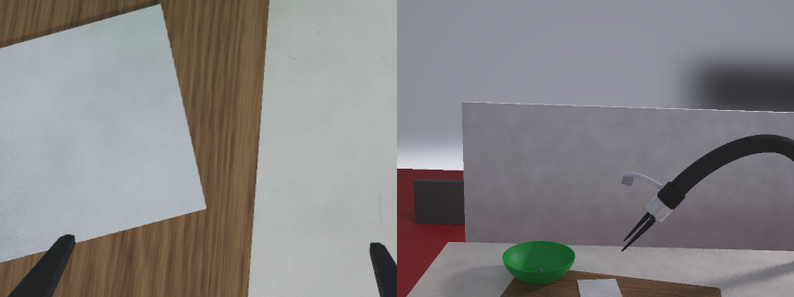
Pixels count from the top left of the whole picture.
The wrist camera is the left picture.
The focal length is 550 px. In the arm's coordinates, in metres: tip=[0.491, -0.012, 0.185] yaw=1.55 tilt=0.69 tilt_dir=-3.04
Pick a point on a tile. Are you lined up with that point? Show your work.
Tile: pixel (80, 135)
Spot straight below the gripper: (253, 242)
Error right in the image ≈ -0.085 m
Error up in the image ≈ 0.047 m
Image right, in the arm's axes = (cos(yaw), sin(yaw)) = (cos(1.55), sin(1.55)) = (0.021, 1.000)
Image up, in the arm's axes = (-sin(yaw), cos(yaw)) = (-1.000, 0.021)
Move = error right × image right + error up × image up = -0.085 × (0.021, 1.000) + 0.047 × (-1.000, 0.021) = (-0.049, -0.084) m
New position = tip + move = (0.491, -0.012) + (-0.049, -0.084) = (0.442, -0.096) m
Distance to move = √((-0.049)² + (-0.084)²) = 0.097 m
Lined up (within 0.02 m)? 0.097 ≥ 0.02, so no
